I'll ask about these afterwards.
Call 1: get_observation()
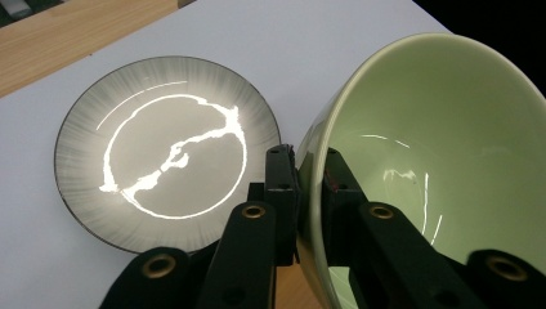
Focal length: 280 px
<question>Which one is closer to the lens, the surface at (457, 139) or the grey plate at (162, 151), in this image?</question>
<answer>surface at (457, 139)</answer>
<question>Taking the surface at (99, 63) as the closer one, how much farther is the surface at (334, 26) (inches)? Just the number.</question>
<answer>3</answer>
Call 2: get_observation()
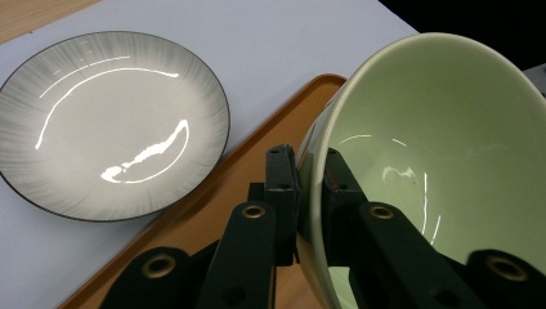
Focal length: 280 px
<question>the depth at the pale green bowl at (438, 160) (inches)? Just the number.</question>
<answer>6</answer>
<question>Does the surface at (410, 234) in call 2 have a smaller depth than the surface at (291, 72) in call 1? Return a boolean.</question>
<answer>true</answer>
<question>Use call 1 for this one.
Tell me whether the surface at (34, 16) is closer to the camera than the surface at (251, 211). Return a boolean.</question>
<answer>false</answer>
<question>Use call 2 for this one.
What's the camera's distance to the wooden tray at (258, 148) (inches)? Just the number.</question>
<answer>11</answer>
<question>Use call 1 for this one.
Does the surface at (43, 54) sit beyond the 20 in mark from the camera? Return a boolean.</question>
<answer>false</answer>
